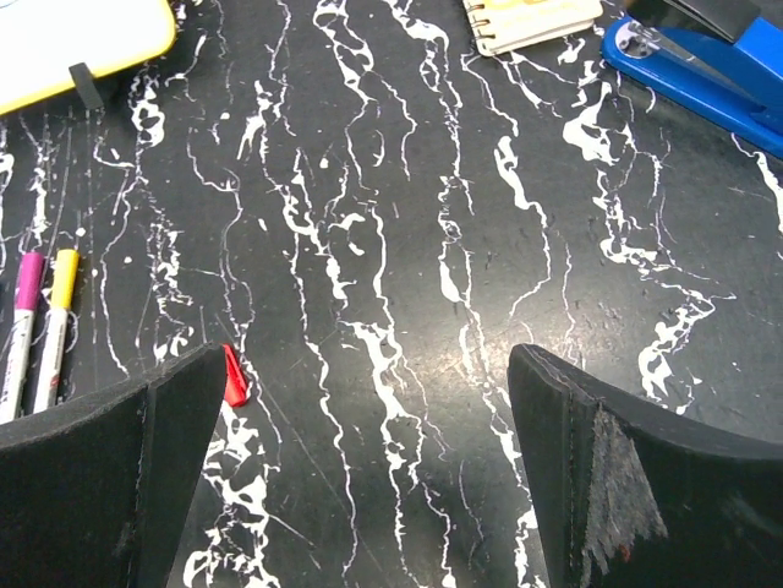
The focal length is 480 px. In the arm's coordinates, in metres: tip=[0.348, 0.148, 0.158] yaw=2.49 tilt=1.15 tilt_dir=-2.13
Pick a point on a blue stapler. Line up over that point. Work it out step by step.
Blue stapler: pixel (697, 67)
Spot straight below the gripper: (424, 387)
Offset right in the image ≈ 0.173 m
Offset up in the image ≈ 0.185 m
Image right, in the arm's axes = (cos(yaw), sin(yaw)) = (cos(2.49), sin(2.49)) = (-0.795, 0.606)
Image up, in the arm's axes = (-sin(yaw), cos(yaw)) = (-0.606, -0.795)
Move = offset right × image right + offset up × image up = 0.173 × (-0.795, 0.606) + 0.185 × (-0.606, -0.795) = (-0.250, -0.042) m
New position = tip + move = (0.348, 0.148) + (-0.250, -0.042) = (0.098, 0.106) m
Length of the move = √((-0.250)² + (-0.042)²) = 0.254 m
Lined up to begin with (within 0.02 m)? 0.254 ≥ 0.02, so no
